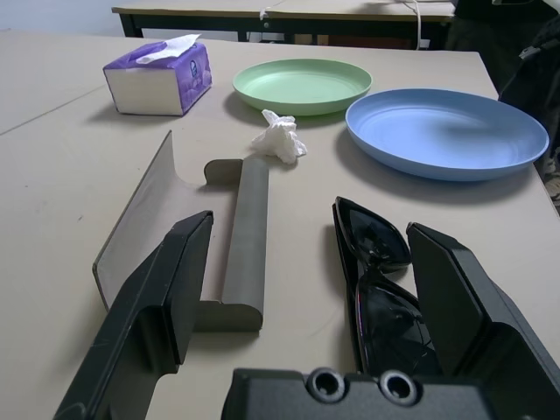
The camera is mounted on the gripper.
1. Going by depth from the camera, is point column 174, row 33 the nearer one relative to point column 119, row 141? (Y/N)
N
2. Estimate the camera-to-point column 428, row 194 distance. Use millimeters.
293
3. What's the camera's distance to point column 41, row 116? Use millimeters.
482
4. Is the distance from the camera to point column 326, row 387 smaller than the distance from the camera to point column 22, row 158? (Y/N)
Y
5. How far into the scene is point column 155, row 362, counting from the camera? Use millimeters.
85
